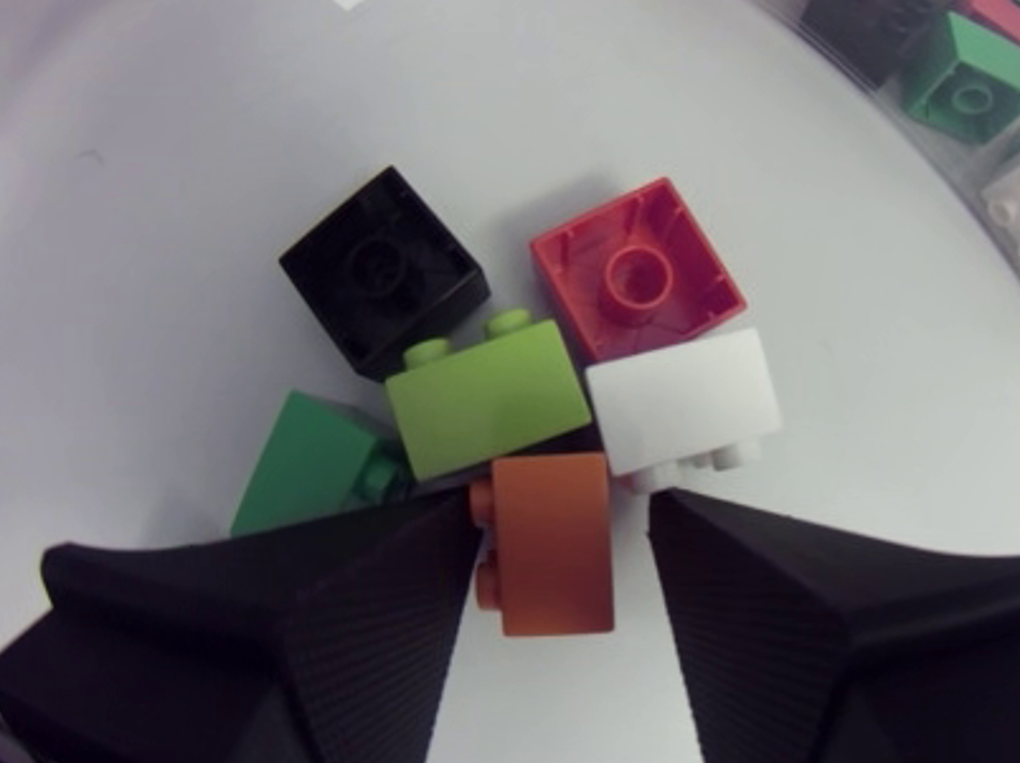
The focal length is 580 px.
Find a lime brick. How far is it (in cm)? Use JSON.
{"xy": [488, 401], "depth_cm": 9.6}
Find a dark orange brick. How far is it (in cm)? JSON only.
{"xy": [551, 543], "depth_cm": 11.7}
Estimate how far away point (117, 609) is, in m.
0.043
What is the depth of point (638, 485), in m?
0.106
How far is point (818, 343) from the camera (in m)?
0.132
